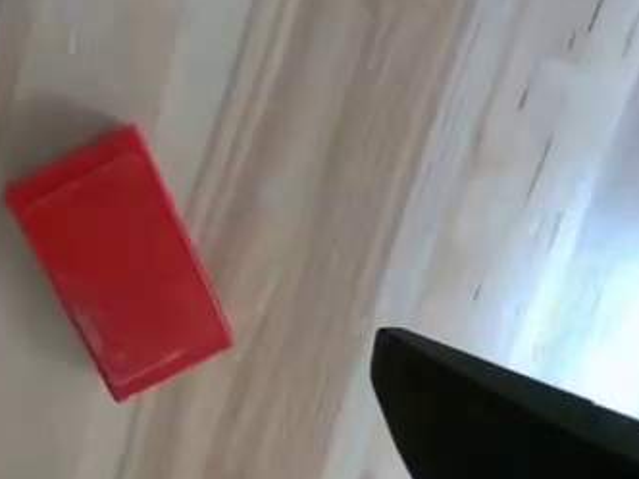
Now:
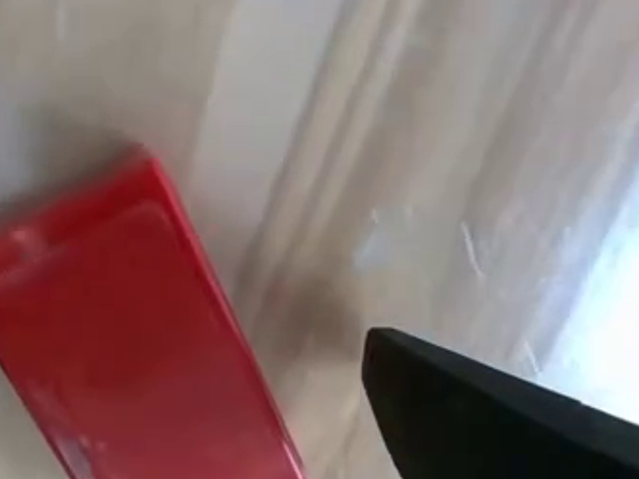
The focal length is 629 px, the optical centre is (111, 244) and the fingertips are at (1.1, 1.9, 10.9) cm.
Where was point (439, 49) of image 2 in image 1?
[301, 66]
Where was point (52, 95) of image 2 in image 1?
[66, 88]
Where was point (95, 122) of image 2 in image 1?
[93, 105]
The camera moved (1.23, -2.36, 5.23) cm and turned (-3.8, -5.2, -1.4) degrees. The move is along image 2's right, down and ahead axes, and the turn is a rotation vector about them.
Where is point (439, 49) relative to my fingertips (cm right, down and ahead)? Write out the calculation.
Match in image 1: (301, 66)
Lens distortion: small
Without the rotation = (301, 66) rotated by (3.8, 5.2, 1.4) degrees = (375, 19)
Disparity in x = 375 - 439 = -64 px
Pixels from centre = 375 - 111 = 264 px
Depth = (focal length * move right - pixels from centre * move ahead) / disparity = (629 * 1.23 - 264 * 5.23) / (-64) = (773.67 - 1380.72) / (-64) = -607.05 / (-64) = 9.5 cm
Right of the camera = (x - centre x) * depth / focal length = (439 - 111) * 9.5 / 629 = 5.0 cm
Down from the camera = (y - centre y) * depth / focal length = (49 - 244) * 9.5 / 629 = -2.9 cm
From the fingertips = (right, down, depth) - fingertips = (5.0, -2.9, 9.5) - (1.1, 1.9, 10.9) = (3.9, -4.8, -1.4) cm
If I closed now, would that point be between the fingertips? no
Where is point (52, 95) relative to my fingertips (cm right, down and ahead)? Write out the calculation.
Match in image 1: (66, 88)
Lens distortion: small
Without the rotation = (66, 88) rotated by (3.8, 5.2, 1.4) degrees = (127, 43)
Disparity in x = 127 - 52 = 75 px
Pixels from centre = 127 - 111 = 16 px
Depth = (focal length * move right - pixels from centre * move ahead) / disparity = (629 * 1.23 - 16 * 5.23) / 75 = (773.67 - 83.68) / 75 = 689.99 / 75 = 9.2 cm
Right of the camera = (x - centre x) * depth / focal length = (52 - 111) * 9.2 / 629 = -0.9 cm
Down from the camera = (y - centre y) * depth / focal length = (95 - 244) * 9.2 / 629 = -2.2 cm
From the fingertips = (right, down, depth) - fingertips = (-0.9, -2.2, 9.2) - (1.1, 1.9, 10.9) = (-2.0, -4.1, -1.7) cm
If I closed now, would that point be between the fingertips? no
